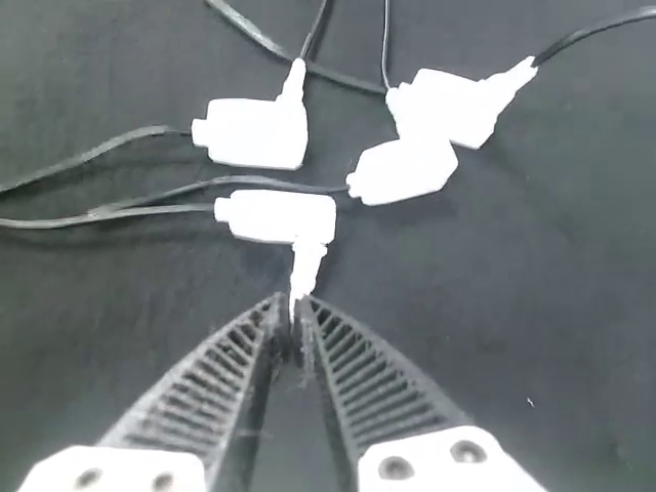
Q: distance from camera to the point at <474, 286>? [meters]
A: 0.249 m
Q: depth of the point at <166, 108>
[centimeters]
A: 24.3 cm
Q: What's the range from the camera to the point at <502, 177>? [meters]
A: 0.271 m
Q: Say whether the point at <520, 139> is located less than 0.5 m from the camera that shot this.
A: yes
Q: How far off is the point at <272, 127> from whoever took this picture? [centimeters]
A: 22.2 cm
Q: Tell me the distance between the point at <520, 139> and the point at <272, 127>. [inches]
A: 6.1 in
